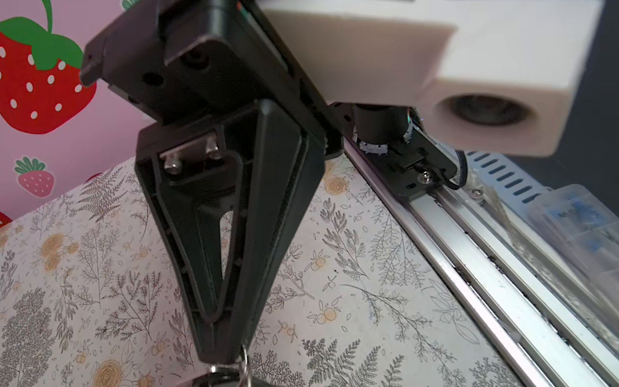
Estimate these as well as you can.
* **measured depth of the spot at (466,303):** 13.0 inches
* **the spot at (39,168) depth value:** 23.0 inches
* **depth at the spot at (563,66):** 3.3 inches
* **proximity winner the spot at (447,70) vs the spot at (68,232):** The spot at (447,70)
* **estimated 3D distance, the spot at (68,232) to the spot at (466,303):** 22.5 inches
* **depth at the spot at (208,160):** 4.9 inches
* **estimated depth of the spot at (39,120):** 21.1 inches
